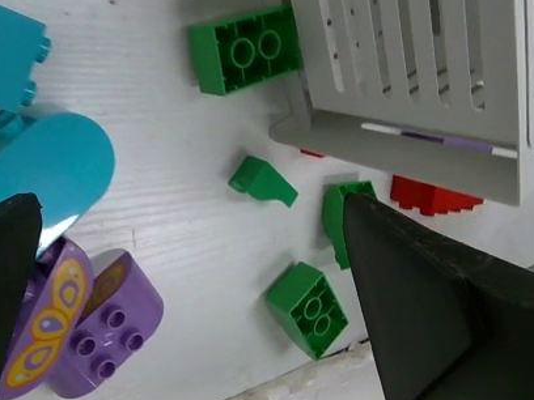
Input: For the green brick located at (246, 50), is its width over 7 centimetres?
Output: Nope.
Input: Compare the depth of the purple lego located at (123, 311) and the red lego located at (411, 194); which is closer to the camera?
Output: That would be the purple lego.
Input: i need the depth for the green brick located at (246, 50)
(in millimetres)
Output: About 233 millimetres.
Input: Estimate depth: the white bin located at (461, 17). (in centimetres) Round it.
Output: Maybe 17 centimetres.
